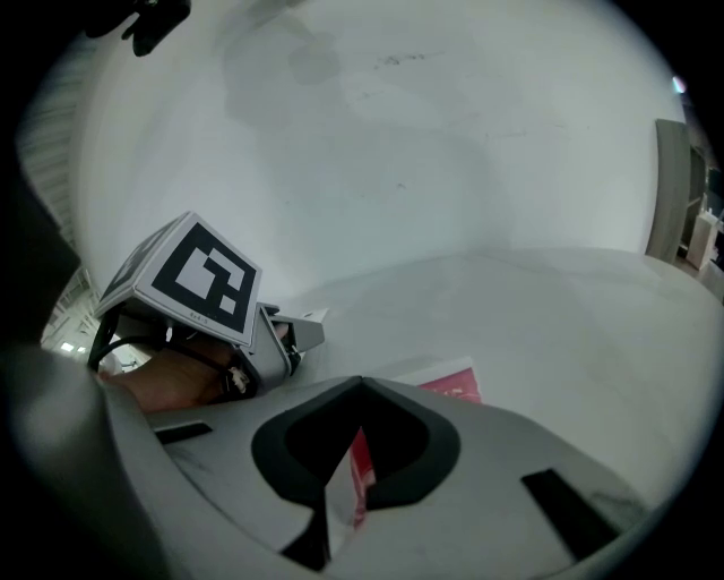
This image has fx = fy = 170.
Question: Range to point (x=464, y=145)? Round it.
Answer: Roughly 7 inches.

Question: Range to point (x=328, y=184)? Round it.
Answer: Roughly 9 inches.

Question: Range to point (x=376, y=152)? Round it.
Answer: Roughly 8 inches.

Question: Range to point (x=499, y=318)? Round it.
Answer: Roughly 5 inches.

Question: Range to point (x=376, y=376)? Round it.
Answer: Roughly 6 inches.

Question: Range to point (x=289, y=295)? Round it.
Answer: Roughly 14 inches.

